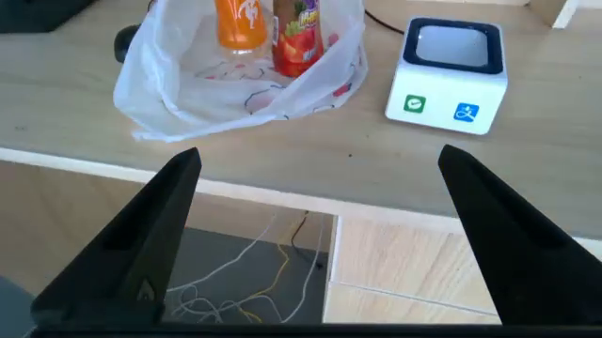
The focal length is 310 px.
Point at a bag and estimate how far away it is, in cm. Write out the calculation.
Position in the image: (188, 75)
Edges: (121, 70), (367, 70)
Size in the image = 367 − 121 = 246 px
Actual size ≈ 27.4 cm
Depth = focal length × actual size ÷ size in the image = 310 × 27.4 ÷ 246 = 34.5 cm
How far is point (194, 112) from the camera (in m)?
0.307
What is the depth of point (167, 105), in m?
0.305
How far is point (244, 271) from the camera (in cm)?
122.0
